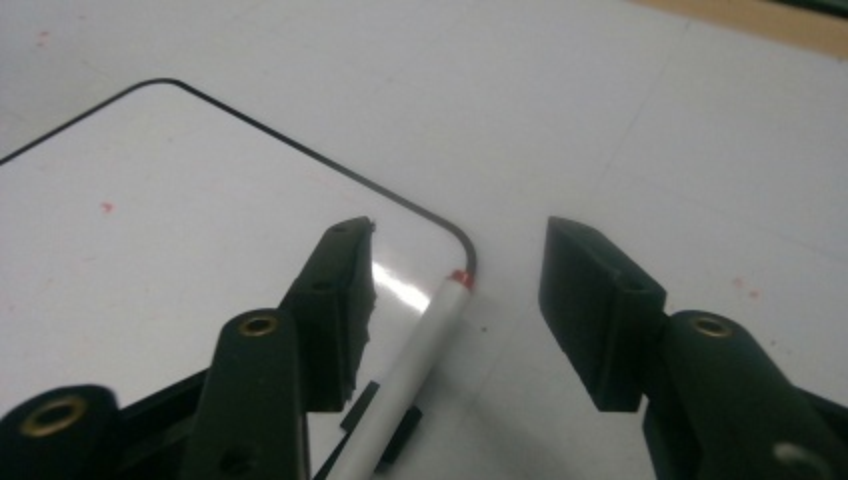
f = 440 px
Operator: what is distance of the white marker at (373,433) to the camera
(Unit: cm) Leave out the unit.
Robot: 12.3
